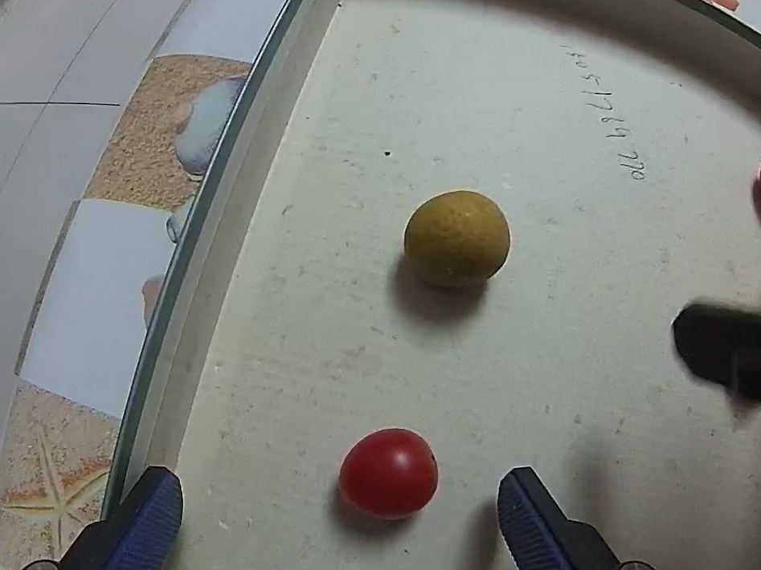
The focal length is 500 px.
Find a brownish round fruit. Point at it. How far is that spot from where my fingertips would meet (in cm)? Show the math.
Where the fingertips would meet: pixel (338, 469), depth: about 13.1 cm
Brownish round fruit: pixel (456, 236), depth: about 11.7 cm
Ahead = object depth - fingertip depth = 11.7 - 13.1 = -1.4 cm
Right of the fingertips: about 2.9 cm
Down from the fingertips: about -6.0 cm
Straight-line distance = sqrt(ahead^2 + right^2 + down^2) = sqrt((-1.4)^2 + 2.9^2 + (-6.0)^2) = 6.8 cm
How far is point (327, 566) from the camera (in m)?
0.126
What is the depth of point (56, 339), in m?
0.143
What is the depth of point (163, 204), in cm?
14.9
